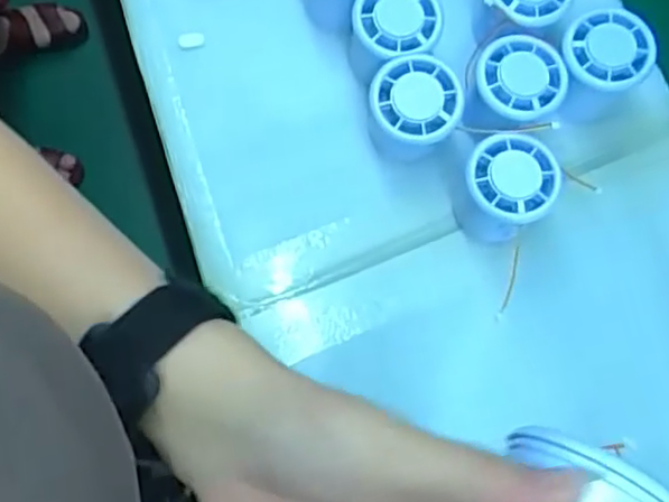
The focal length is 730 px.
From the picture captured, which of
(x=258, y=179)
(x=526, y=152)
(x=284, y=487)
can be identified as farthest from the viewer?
(x=258, y=179)

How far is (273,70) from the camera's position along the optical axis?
1.655 ft

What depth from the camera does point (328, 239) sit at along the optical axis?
1.576 ft

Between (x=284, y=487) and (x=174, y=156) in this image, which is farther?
(x=174, y=156)

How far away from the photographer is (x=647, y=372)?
455 mm

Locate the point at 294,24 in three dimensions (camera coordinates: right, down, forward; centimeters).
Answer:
(-2.8, -15.7, 50.9)

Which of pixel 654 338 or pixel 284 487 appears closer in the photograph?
pixel 284 487

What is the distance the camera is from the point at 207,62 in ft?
1.670

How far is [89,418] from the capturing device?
0.187 metres

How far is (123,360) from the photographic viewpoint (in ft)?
0.740

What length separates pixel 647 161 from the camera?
0.498 meters

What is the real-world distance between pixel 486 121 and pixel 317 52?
0.426ft

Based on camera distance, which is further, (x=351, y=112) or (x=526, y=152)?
(x=351, y=112)

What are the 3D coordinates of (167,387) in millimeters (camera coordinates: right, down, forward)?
(-51, 41, 221)

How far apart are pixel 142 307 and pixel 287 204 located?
0.255m

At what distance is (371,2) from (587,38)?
0.138m

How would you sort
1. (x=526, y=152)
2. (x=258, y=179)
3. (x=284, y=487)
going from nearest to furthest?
(x=284, y=487) → (x=526, y=152) → (x=258, y=179)

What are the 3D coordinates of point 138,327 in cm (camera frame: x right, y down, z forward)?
(-6.2, 2.4, 23.2)

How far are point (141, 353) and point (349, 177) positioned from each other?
286 millimetres

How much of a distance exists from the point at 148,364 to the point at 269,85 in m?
0.314

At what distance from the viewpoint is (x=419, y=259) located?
48.0 cm

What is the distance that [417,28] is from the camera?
0.463m
